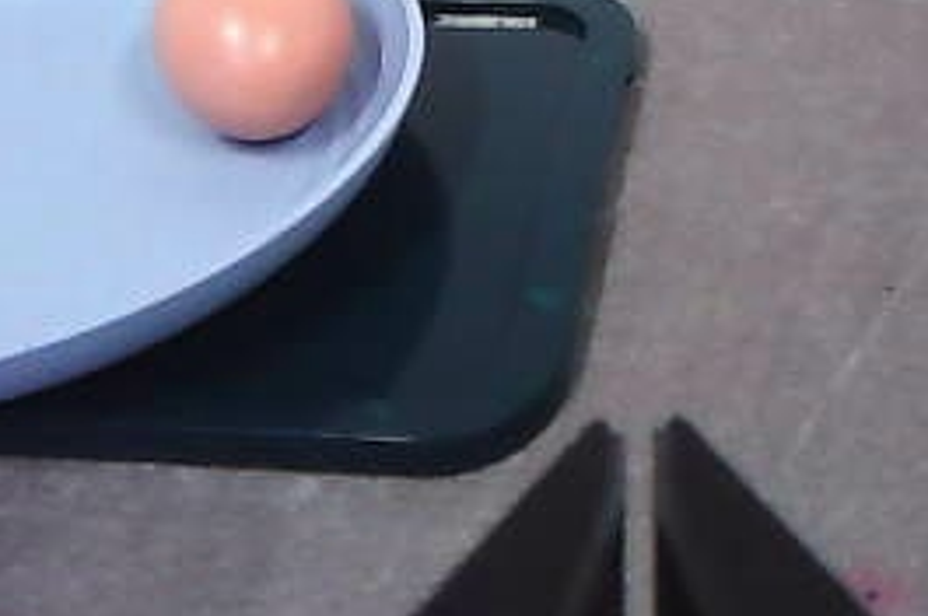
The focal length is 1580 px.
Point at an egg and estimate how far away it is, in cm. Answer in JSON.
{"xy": [257, 19], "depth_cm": 33.8}
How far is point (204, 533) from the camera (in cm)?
27.4
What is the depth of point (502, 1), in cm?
40.9
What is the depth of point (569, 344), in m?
0.303
